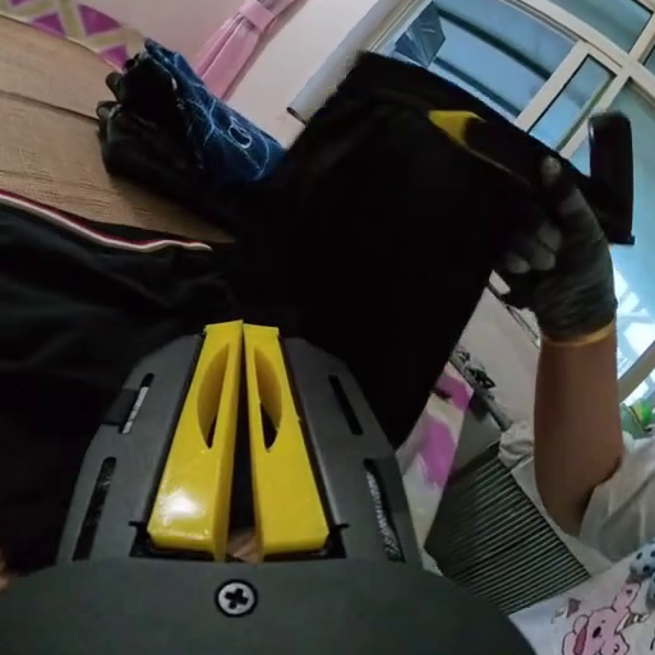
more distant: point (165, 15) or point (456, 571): Point (165, 15).
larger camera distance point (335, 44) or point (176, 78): Point (335, 44).
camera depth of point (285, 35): 158 cm.
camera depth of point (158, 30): 143 cm.
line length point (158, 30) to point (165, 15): 9 cm.
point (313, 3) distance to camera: 150 cm.
